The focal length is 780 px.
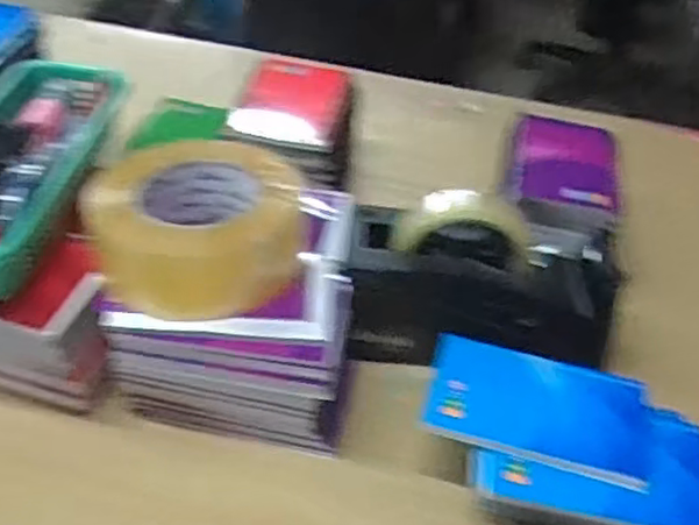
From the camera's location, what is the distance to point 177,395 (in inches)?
20.19

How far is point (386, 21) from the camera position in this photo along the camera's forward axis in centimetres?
255.8

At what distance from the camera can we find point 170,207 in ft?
1.738

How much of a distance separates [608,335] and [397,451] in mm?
178

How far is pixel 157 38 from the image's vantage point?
0.976m

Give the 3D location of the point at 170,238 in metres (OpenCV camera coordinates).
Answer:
(-0.109, -0.015, 0.477)

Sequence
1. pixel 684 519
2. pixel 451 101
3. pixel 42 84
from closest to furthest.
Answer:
pixel 684 519
pixel 42 84
pixel 451 101

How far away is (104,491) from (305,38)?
2293 mm

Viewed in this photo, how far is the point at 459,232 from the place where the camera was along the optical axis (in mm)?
572

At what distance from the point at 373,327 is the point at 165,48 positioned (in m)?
0.575

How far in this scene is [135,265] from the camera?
1.552 ft

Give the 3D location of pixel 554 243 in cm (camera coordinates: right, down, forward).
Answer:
(15.7, -1.4, 60.5)

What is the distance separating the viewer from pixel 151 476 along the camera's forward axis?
0.539 meters

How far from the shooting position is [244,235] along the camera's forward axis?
1.576 ft

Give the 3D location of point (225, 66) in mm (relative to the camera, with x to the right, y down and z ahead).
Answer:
(-158, -249, 994)

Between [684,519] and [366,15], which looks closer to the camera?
[684,519]

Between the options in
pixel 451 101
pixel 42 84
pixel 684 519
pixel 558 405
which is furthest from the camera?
pixel 451 101

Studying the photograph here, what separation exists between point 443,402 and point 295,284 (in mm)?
118

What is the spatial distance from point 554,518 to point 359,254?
0.695 ft

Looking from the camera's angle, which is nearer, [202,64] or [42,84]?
[42,84]

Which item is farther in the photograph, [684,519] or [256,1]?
[256,1]

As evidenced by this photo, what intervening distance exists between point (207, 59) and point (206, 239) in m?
0.573

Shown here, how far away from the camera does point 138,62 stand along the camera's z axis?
97.1cm
